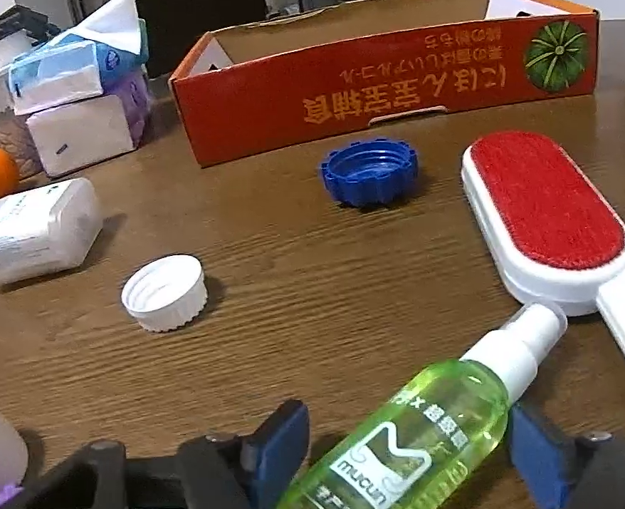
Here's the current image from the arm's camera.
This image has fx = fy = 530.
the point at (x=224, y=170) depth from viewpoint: 38.4 cm
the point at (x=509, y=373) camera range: 14.3 cm
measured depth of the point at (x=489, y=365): 14.5 cm
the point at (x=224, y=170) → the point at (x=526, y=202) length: 23.4 cm
